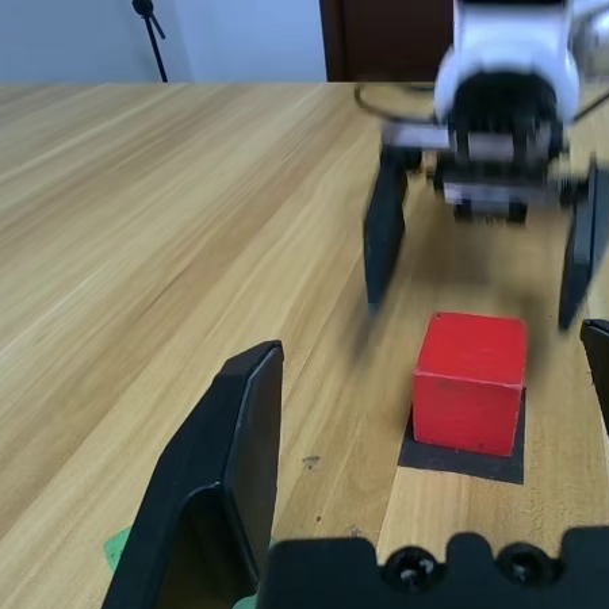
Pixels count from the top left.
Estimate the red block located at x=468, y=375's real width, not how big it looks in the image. Just about 0.039 m.
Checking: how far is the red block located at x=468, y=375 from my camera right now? Looks like 0.202 m.
